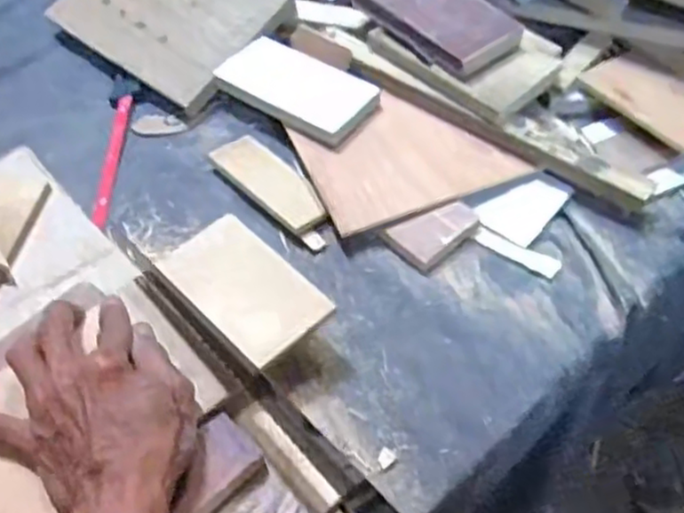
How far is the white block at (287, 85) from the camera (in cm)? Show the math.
Edge pixels: (233, 56), (364, 121)
True span ≈ 12.5 cm
Span in the image = √((364 - 233)² + (121 - 56)²) = 146 px
Focal length ≈ 710 px
Distance from the camera = focal length × true span / span in the image = 710 × 12.5 / 146 = 60.8 cm
